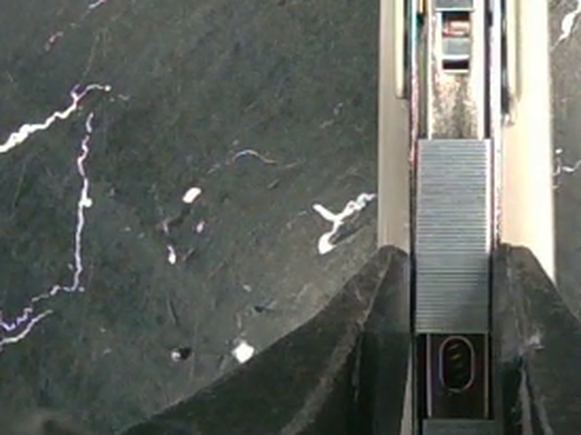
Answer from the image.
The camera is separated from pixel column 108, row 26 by 199 mm.
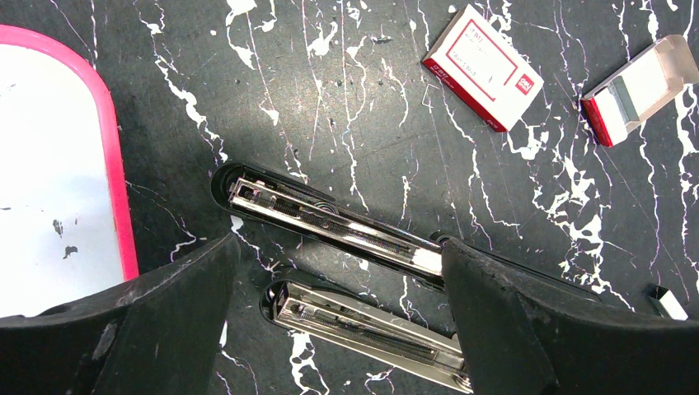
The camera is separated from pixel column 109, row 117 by 134 mm.
